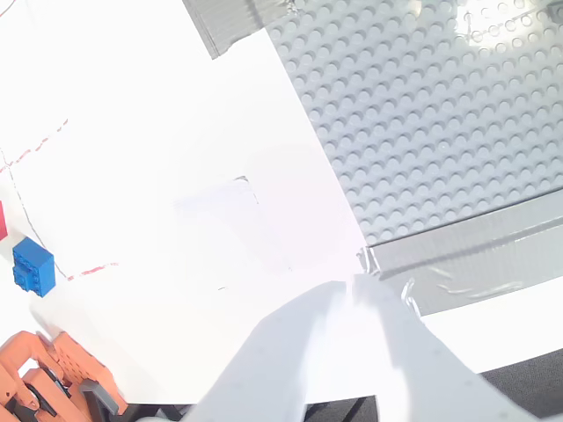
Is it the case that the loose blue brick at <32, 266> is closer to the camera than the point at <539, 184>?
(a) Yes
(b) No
b
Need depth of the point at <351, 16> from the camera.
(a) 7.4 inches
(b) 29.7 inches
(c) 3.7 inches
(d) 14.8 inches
a
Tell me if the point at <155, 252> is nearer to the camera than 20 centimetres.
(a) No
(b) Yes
a
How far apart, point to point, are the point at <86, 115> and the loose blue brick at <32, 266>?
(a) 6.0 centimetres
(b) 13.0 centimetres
b
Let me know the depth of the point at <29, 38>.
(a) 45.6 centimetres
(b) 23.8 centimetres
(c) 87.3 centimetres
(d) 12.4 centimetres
b
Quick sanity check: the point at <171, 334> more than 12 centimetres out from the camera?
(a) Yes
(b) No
a
